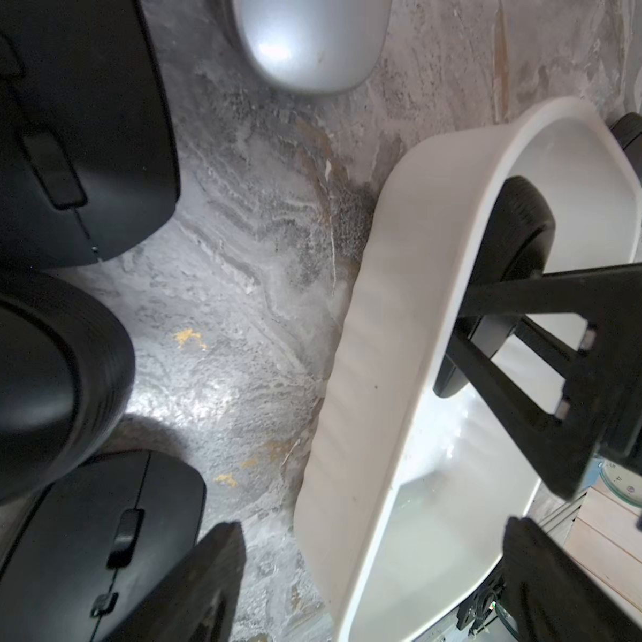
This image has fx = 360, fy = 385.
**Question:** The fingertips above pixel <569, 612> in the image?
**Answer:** yes

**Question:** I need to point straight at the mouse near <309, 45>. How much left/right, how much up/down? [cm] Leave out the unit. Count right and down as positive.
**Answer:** -1.9, -11.0

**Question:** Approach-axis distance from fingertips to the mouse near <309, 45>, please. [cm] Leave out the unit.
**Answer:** 7.1

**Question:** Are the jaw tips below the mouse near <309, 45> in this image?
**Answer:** yes

